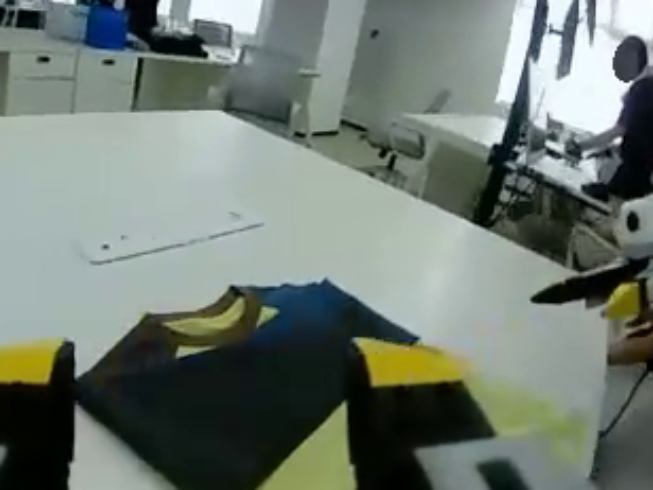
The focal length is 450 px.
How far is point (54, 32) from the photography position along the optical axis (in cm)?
215.7

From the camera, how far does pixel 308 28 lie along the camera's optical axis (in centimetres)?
400.7

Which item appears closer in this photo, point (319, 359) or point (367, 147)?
point (319, 359)

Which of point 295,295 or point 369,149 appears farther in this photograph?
point 369,149

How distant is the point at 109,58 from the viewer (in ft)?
6.71

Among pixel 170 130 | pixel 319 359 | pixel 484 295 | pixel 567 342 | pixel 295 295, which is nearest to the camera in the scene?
pixel 319 359

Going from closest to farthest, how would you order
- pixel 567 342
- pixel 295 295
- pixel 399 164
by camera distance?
1. pixel 295 295
2. pixel 567 342
3. pixel 399 164

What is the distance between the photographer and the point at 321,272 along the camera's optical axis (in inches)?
23.78

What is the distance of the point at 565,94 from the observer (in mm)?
3907

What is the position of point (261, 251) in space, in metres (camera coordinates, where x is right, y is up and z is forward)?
(-0.088, -0.009, 0.610)

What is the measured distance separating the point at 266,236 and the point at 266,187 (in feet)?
0.65

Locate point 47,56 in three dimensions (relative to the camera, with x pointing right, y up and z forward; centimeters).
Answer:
(-136.4, 91.7, 175.2)

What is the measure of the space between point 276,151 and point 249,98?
1983mm

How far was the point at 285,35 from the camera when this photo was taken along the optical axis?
415.5 cm

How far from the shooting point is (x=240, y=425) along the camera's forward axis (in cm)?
33.2

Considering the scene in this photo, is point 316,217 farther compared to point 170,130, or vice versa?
point 170,130

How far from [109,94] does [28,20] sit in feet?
11.49

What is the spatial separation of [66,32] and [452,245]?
2.54 m

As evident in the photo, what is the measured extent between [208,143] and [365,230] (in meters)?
0.45

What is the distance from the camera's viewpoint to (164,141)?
2.997 feet

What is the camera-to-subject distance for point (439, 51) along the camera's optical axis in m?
4.54

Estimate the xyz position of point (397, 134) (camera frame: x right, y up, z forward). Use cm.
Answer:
(55.7, 80.4, 329.5)

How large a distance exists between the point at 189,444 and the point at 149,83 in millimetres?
2882
